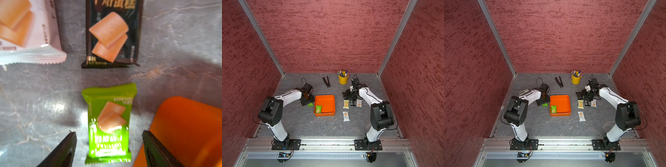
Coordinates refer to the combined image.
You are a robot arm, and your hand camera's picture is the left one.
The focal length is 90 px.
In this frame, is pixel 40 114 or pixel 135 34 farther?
pixel 40 114

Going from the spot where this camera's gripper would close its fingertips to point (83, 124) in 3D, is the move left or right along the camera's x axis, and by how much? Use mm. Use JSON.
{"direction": "left", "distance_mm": 31}

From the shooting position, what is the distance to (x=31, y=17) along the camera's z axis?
6.3 centimetres

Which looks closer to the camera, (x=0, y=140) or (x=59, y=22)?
(x=59, y=22)

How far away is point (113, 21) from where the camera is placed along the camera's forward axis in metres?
0.069

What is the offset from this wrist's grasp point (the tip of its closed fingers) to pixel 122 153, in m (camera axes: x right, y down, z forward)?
(0.014, 0.025, 0.012)

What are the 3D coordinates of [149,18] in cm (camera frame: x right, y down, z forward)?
(3.5, -5.6, 8.7)

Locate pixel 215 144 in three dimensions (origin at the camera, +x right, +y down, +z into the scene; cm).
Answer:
(6.9, 3.8, 6.2)

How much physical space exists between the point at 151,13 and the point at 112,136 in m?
0.119

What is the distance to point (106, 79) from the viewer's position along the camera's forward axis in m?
0.098

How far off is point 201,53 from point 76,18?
0.430 feet

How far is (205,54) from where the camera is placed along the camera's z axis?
0.103 meters

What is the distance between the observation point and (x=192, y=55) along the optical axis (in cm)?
10.1

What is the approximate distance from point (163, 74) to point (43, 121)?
13.8 cm

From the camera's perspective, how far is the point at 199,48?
10.0 cm

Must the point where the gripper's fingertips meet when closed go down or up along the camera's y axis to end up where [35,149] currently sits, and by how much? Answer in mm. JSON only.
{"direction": "down", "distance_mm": 20}

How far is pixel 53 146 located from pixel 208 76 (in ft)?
0.646

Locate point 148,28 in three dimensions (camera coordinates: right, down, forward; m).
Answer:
(0.036, -0.049, 0.089)

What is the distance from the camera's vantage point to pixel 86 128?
4.32 inches

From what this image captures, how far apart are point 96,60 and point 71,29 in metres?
0.036

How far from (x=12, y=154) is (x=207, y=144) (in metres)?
0.186

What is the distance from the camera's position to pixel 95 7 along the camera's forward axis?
2.54 inches

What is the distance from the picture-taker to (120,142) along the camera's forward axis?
10.3 cm

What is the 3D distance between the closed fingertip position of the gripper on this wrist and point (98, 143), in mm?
17

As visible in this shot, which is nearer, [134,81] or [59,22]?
[59,22]
